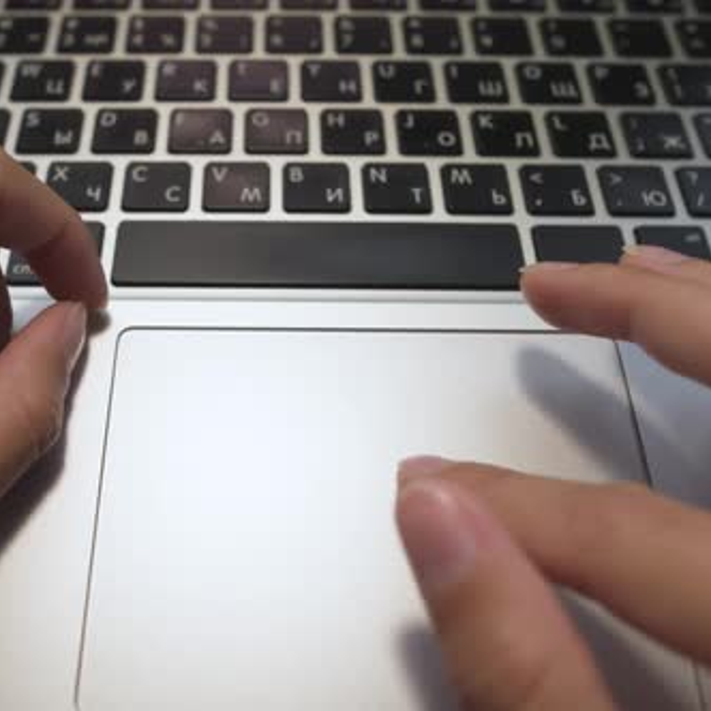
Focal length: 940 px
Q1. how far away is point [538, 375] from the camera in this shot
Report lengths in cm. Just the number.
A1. 19.9

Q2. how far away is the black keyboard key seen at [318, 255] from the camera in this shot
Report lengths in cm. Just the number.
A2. 21.0

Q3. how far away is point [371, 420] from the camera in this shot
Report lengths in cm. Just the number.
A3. 19.3

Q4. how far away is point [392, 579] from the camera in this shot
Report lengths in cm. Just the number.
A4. 17.7

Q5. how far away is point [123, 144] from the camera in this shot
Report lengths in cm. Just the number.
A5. 22.4

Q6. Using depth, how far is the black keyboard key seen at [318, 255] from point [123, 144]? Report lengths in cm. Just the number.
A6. 5.5

